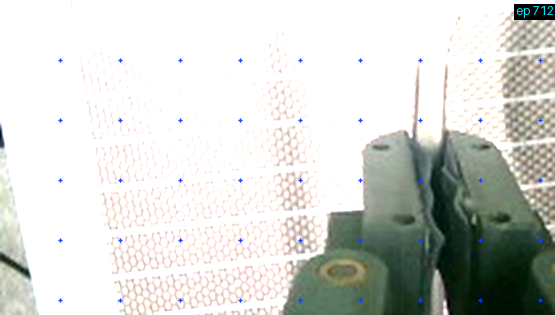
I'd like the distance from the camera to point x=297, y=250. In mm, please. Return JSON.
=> {"result_mm": 168}
